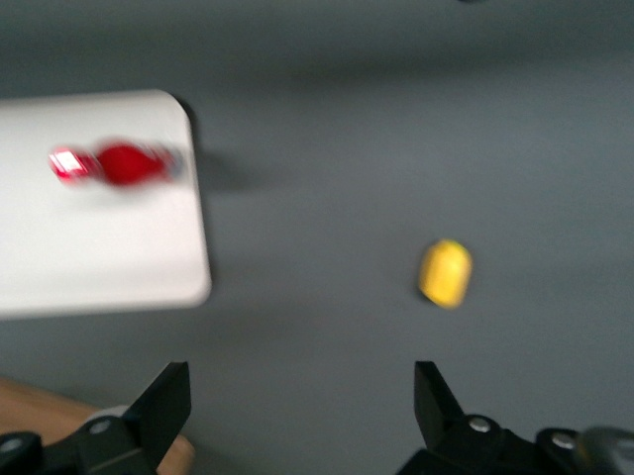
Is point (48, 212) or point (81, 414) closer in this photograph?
point (48, 212)

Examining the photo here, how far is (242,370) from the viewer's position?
1.745ft

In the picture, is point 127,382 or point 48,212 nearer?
point 48,212

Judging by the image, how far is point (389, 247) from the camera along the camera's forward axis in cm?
49.8

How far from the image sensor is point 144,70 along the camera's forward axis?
0.454m

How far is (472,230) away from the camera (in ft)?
1.621

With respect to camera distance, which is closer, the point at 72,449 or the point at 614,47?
the point at 72,449

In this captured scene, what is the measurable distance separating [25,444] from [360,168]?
1.403 feet

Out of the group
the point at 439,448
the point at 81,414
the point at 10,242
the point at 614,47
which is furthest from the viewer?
the point at 81,414

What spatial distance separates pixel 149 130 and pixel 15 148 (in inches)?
6.69

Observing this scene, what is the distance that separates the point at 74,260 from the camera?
49.8cm

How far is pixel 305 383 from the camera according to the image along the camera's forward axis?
0.536m

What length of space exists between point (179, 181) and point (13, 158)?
209mm

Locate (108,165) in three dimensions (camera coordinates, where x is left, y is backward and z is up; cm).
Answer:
(20.8, -37.0, 7.1)

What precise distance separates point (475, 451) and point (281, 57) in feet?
1.506

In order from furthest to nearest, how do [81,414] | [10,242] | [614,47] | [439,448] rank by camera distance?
1. [81,414]
2. [10,242]
3. [614,47]
4. [439,448]

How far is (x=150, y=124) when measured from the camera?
0.465m

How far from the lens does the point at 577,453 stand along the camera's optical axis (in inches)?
3.31

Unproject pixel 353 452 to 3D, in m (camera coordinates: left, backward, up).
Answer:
(-0.047, -0.559, -0.318)

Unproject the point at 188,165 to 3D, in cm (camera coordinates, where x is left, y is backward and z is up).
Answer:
(16.5, -47.5, 9.0)

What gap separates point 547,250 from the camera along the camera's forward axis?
1.641ft

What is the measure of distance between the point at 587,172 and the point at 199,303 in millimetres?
531

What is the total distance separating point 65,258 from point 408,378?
0.491m
